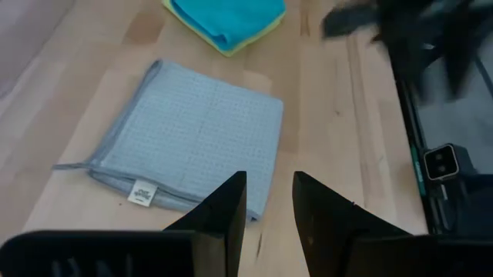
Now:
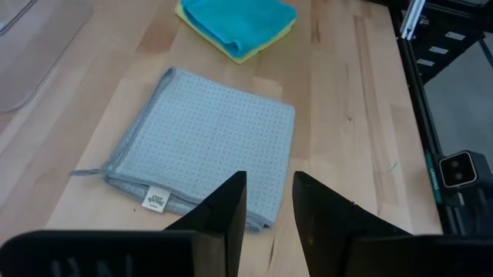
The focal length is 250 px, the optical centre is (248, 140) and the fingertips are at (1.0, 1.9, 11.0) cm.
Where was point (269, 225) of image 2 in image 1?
[256, 218]
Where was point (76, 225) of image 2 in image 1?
[59, 220]
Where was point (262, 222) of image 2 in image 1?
[249, 215]
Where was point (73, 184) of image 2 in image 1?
[56, 178]
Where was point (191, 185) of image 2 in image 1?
[178, 179]
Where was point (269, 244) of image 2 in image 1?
[256, 237]
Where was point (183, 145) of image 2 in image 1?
[170, 139]
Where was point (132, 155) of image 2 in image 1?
[117, 148]
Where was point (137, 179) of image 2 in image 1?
[122, 173]
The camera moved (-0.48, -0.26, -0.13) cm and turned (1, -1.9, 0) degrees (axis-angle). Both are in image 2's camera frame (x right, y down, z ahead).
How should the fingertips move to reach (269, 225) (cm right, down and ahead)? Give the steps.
In image 1: (256, 218)
Lens distortion: small
Without the rotation = (256, 218) rotated by (-1, 1.9, 0) degrees = (264, 223)
Disparity in x = 264 − 269 = -5 px, too small to triangulate
Estimated depth ≈ 28.2 cm
Right of the camera = (x − centre x) × depth ÷ focal length = (269 − 248) × 28.2 ÷ 250 = 2.4 cm
Down from the camera = (y − centre y) × depth ÷ focal length = (225 − 140) × 28.2 ÷ 250 = 9.6 cm
From the fingertips = (right, down, depth) − fingertips = (2.4, 9.6, 28.2) − (1.0, 1.9, 11.0) = (1.4, 7.7, 17.2) cm
Between the fingers? no
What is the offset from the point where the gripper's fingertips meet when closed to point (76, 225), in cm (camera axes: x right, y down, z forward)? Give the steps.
In image 1: (59, 220)
Lens distortion: small
Without the rotation = (59, 220) rotated by (-1, 1.9, 0) degrees = (71, 223)
Disparity in x = 71 − 76 = -5 px, too small to triangulate
Estimated depth ≈ 25.8 cm
Right of the camera ≈ -18.0 cm
Down from the camera ≈ 8.9 cm
From the fingertips = (right, down, depth) − fingertips = (-18.0, 8.9, 25.8) − (1.0, 1.9, 11.0) = (-19.0, 7.0, 14.8) cm
Between the fingers? no
